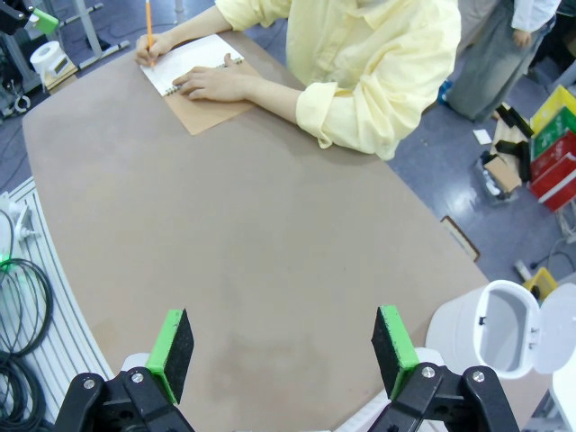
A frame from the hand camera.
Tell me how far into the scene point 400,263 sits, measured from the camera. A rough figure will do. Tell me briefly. The camera is 52 centimetres from point 400,263.
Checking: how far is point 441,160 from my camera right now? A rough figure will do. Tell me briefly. Roughly 181 centimetres.
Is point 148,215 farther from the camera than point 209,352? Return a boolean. True
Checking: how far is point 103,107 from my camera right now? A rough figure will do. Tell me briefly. 60 centimetres.
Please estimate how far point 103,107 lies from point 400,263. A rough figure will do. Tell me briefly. approx 67 centimetres
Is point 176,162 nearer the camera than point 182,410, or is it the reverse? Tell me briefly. The nearer one is point 182,410.
